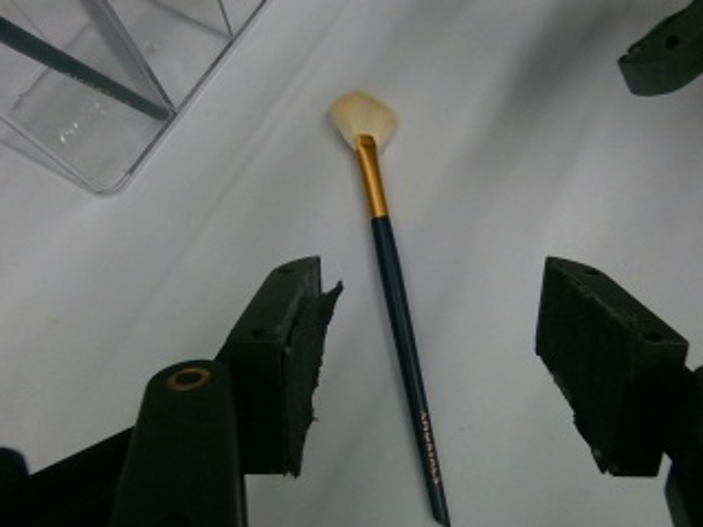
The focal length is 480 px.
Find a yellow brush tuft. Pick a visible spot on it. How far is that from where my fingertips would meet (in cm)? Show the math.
Where the fingertips would meet: at (431, 295), depth ≈ 11.4 cm
Yellow brush tuft: at (363, 115), depth ≈ 19.2 cm
Ahead = object depth - fingertip depth = 19.2 - 11.4 = 7.8 cm
Right of the fingertips ≈ -2.1 cm
Down from the fingertips ≈ -6.7 cm
Total distance = √(ahead² + right² + down²) = √(7.8² + (-2.1)² + (-6.7)²) = 10.5 cm
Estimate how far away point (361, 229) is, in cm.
18.5
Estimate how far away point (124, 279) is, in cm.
17.5
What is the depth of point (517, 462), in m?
0.167
